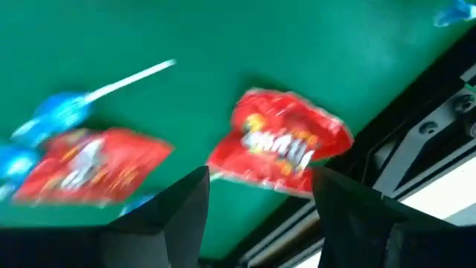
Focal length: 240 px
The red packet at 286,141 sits 4.7 centimeters from the gripper's fingertips.
